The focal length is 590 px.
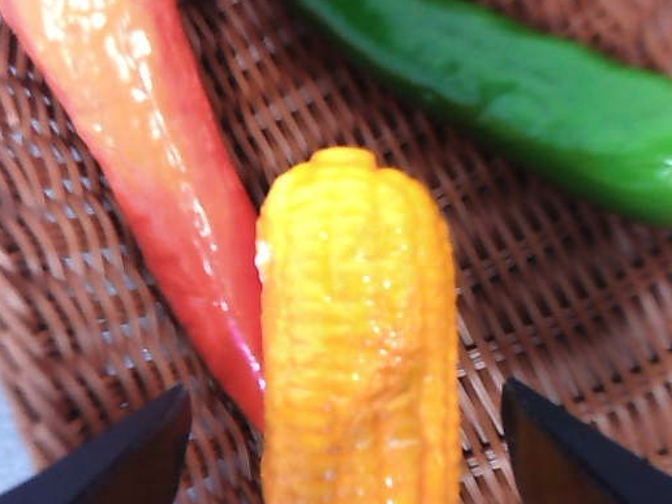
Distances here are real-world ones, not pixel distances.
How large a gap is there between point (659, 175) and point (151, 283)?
129mm

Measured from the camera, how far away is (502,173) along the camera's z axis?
0.546 ft

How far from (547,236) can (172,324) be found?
10.6 centimetres

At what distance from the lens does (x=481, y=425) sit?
6.41 inches

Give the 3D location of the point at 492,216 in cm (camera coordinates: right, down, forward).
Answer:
(4.4, -1.0, 16.6)

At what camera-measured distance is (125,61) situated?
0.470 ft

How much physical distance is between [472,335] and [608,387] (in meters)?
0.037

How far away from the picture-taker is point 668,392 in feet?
0.498

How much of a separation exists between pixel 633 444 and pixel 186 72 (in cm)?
14.9

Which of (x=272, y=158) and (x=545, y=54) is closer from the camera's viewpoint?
(x=545, y=54)

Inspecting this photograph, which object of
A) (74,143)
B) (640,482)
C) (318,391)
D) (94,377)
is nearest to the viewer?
(640,482)

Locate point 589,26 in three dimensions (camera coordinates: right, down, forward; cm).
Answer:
(6.7, -6.0, 15.7)

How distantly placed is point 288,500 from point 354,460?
0.059 feet

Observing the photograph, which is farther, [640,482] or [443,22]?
[443,22]

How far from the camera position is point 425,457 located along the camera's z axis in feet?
0.405

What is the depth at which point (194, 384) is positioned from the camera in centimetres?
16.2

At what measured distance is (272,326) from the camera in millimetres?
137

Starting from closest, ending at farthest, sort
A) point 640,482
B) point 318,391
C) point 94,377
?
point 640,482
point 318,391
point 94,377

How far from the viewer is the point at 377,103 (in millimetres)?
177

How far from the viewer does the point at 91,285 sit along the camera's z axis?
0.154m

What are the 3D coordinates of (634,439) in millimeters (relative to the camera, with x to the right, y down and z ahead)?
(78, 49, 153)

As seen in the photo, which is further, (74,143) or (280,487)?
(74,143)
